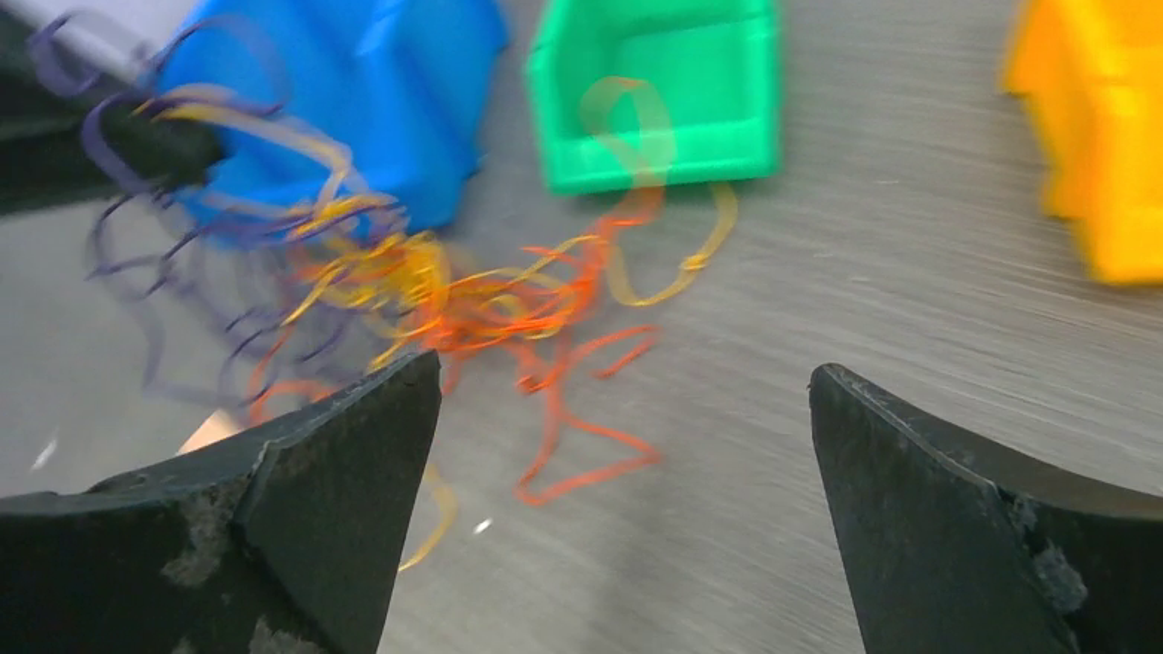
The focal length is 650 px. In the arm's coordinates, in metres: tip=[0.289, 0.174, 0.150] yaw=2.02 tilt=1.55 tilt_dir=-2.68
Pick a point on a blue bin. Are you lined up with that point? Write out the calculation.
Blue bin: at (378, 15)
Going straight down, the gripper lands at: (704, 547)
Gap right in the picture ≈ -0.136 m
Gap up in the picture ≈ 0.236 m
Picture right, in the arm's axes = (cos(yaw), sin(yaw)) = (cos(2.02), sin(2.02)) = (-0.434, 0.901)
Picture up, in the arm's axes = (-sin(yaw), cos(yaw)) = (-0.901, -0.434)
Move = gap right · picture right + gap up · picture up = -0.136 · (-0.434, 0.901) + 0.236 · (-0.901, -0.434) = (-0.154, -0.225) m
Goal = tip + move = (0.289, 0.174) + (-0.154, -0.225) = (0.135, -0.051) m
Length of the move = √((-0.154)² + (-0.225)²) = 0.273 m
Lined up (within 0.02 m)? 0.273 ≥ 0.02, so no
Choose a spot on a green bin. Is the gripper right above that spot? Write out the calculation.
Green bin: at (664, 14)
Going straight down, the gripper lands at: (704, 547)
Gap right in the picture ≈ -0.002 m
Gap up in the picture ≈ 0.344 m
Picture right, in the arm's axes = (cos(yaw), sin(yaw)) = (cos(2.02), sin(2.02)) = (-0.434, 0.901)
Picture up, in the arm's axes = (-sin(yaw), cos(yaw)) = (-0.901, -0.434)
Move = gap right · picture right + gap up · picture up = -0.002 · (-0.434, 0.901) + 0.344 · (-0.901, -0.434) = (-0.309, -0.151) m
Goal = tip + move = (0.289, 0.174) + (-0.309, -0.151) = (-0.020, 0.023) m
Length of the move = √((-0.309)² + (-0.151)²) = 0.344 m
Lined up (within 0.02 m)? 0.344 ≥ 0.02, so no
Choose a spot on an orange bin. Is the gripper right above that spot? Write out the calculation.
Orange bin: at (1083, 66)
Going straight down, the gripper lands at: (704, 547)
Gap right in the picture ≈ 0.174 m
Gap up in the picture ≈ 0.154 m
Picture right, in the arm's axes = (cos(yaw), sin(yaw)) = (cos(2.02), sin(2.02)) = (-0.434, 0.901)
Picture up, in the arm's axes = (-sin(yaw), cos(yaw)) = (-0.901, -0.434)
Move = gap right · picture right + gap up · picture up = 0.174 · (-0.434, 0.901) + 0.154 · (-0.901, -0.434) = (-0.214, 0.090) m
Goal = tip + move = (0.289, 0.174) + (-0.214, 0.090) = (0.075, 0.264) m
Length of the move = √((-0.214)² + 0.090²) = 0.232 m
Lined up (within 0.02 m)? 0.232 ≥ 0.02, so no
